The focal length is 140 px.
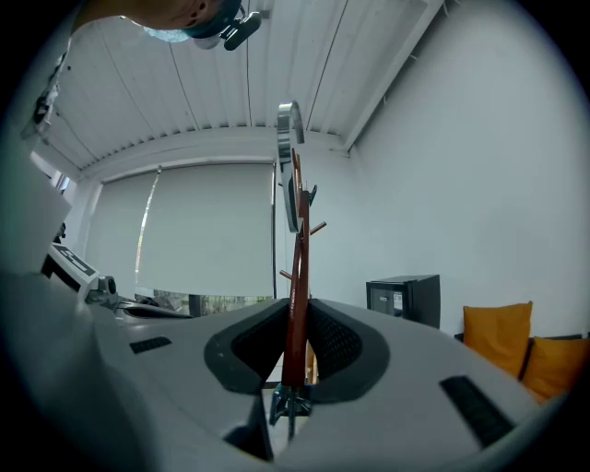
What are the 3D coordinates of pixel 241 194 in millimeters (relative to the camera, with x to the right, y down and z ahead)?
(-693, -459, 1568)

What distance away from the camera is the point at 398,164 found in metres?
1.056

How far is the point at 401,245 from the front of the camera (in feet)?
3.506

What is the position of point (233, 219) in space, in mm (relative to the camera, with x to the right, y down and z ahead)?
(-738, -140, 1487)

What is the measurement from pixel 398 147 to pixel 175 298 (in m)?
3.057

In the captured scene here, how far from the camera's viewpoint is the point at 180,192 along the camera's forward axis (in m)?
1.441

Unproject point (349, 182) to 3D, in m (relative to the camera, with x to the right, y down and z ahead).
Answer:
(0.642, -0.632, 1.637)

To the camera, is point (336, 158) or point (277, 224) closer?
point (277, 224)

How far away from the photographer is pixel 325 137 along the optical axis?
1657mm

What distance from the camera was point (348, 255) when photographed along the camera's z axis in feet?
4.547

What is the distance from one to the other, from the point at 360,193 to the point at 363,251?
0.707 metres

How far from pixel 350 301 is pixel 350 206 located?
1036 millimetres

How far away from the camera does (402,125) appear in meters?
0.921

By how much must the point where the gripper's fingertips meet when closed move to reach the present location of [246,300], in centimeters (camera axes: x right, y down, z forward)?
(-55.9, 68.5, 126.2)

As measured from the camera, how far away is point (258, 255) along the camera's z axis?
144.7cm

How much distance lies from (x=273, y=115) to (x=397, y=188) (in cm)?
161.9

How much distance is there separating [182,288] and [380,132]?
279.4 centimetres

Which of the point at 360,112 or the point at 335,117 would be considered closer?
the point at 360,112

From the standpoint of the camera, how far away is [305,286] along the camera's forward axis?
0.343ft

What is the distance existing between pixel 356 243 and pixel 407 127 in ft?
4.110

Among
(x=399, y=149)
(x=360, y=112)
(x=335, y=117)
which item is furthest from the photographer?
(x=335, y=117)

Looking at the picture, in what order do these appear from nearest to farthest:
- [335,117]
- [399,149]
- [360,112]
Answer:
[399,149] → [360,112] → [335,117]

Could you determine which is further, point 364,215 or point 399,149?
point 364,215

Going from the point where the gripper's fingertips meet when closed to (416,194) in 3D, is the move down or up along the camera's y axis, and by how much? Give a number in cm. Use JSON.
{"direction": "up", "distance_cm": 36.5}

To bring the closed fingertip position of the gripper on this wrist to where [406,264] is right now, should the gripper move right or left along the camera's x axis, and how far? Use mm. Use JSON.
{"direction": "right", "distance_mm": 931}

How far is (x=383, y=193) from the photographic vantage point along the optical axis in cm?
126.8

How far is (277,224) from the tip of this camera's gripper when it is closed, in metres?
1.250
